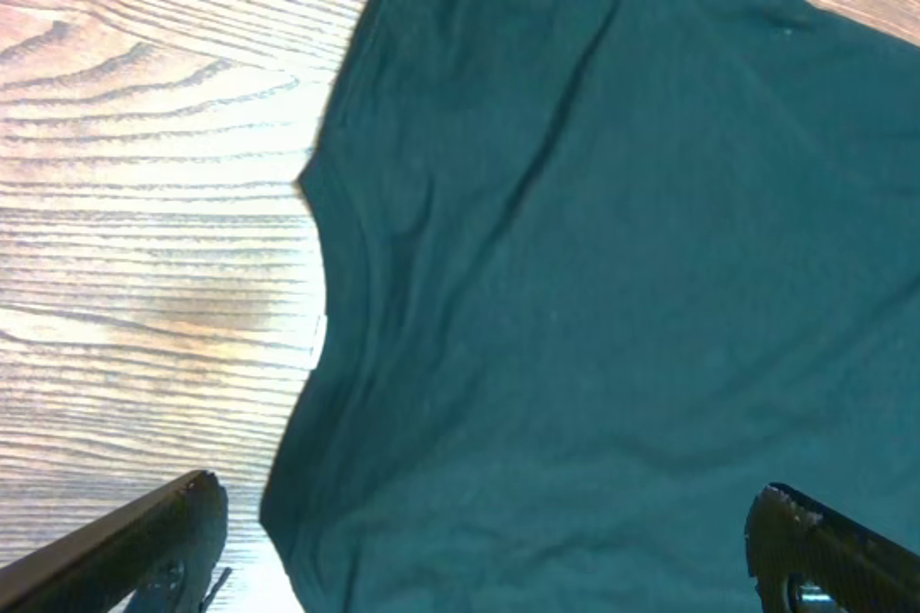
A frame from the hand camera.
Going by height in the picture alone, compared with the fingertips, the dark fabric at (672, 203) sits higher.
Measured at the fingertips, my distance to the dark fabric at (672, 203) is 265 millimeters.
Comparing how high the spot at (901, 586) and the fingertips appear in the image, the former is lower.
